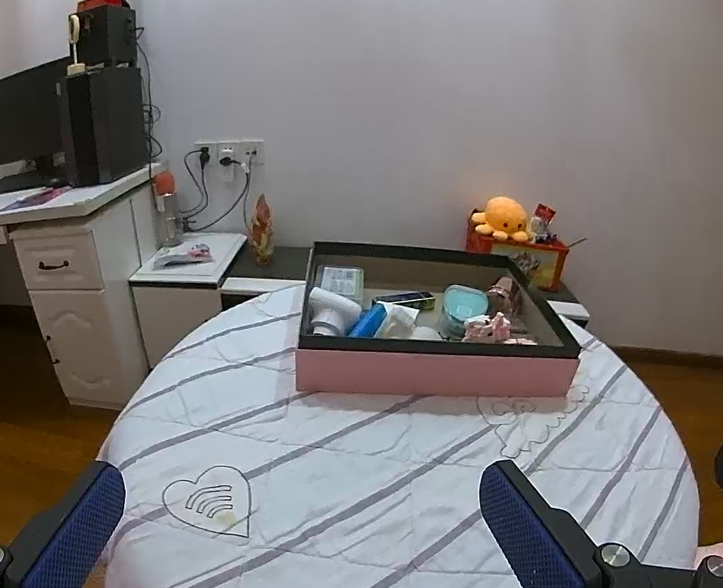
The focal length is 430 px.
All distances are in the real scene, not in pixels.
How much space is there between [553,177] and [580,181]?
123 mm

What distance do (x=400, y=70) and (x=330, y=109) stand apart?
27.8 cm

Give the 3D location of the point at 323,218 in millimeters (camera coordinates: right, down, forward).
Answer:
(-133, -271, 1536)

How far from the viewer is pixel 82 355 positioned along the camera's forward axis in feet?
3.755

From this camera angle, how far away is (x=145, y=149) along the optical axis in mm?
1310

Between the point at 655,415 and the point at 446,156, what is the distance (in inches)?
47.87

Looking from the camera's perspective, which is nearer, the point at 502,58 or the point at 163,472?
the point at 163,472

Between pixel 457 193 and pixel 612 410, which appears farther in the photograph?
pixel 457 193

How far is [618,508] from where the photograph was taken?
28.0 cm

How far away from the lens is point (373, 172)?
1.466 metres

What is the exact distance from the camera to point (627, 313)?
5.632 ft

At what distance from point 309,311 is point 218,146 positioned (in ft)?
3.867

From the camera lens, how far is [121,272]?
45.59 inches

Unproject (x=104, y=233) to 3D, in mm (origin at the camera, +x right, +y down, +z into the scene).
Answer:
(-706, -186, 1040)

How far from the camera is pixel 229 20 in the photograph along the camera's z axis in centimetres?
120.3

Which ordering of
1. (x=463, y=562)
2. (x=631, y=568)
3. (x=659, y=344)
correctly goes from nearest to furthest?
(x=631, y=568)
(x=463, y=562)
(x=659, y=344)

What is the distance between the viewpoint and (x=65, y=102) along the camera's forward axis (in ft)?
3.185

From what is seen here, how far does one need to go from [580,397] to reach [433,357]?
0.596 feet

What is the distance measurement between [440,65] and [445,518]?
4.613 ft

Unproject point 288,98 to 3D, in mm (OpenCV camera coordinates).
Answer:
(-226, -668, 1345)

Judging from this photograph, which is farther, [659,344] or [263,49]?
[659,344]

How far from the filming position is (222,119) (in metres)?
1.365

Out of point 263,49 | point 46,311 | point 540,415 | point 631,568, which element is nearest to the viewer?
point 631,568
